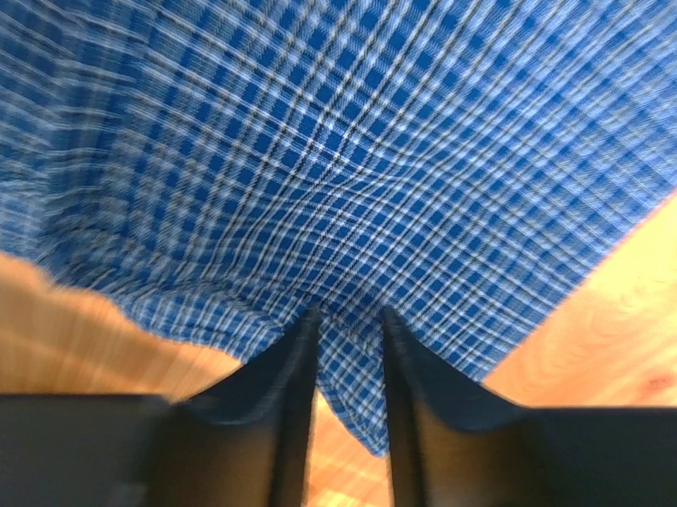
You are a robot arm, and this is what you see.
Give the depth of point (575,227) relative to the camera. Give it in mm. 148mm
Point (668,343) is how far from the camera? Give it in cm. 18.5cm
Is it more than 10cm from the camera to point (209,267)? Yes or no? Yes
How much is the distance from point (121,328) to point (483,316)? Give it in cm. 13.4cm
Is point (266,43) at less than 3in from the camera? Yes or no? No
